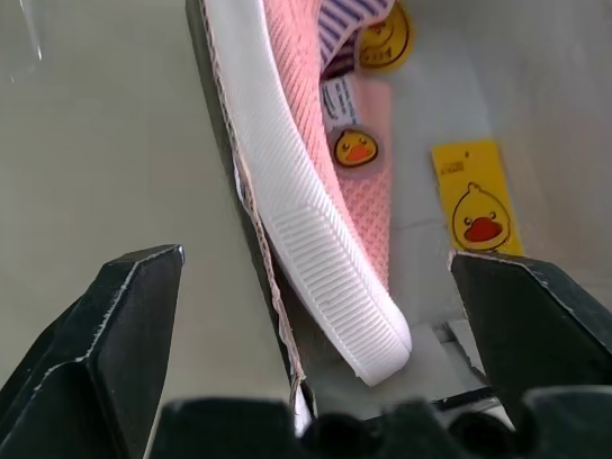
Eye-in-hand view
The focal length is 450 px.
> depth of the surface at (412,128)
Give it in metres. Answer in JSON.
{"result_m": 0.206}
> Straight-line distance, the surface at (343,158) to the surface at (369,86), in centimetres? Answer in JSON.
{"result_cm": 3.6}
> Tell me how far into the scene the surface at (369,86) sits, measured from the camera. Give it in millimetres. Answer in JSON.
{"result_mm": 183}
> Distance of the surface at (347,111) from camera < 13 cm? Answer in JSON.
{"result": false}
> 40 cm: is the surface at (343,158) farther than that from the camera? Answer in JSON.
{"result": false}
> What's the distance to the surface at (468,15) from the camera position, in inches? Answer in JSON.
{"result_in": 8.6}
